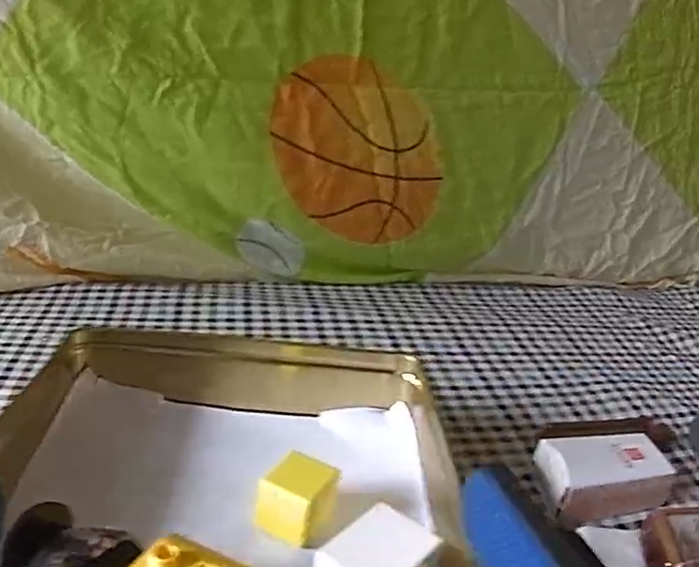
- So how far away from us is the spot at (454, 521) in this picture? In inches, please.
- 8.4 in.
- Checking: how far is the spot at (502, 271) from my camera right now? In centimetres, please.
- 56.4 cm.
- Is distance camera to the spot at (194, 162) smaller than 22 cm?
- Nope.
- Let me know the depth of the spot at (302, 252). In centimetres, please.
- 50.4 cm.
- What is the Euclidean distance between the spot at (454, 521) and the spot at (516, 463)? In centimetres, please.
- 11.6 cm.
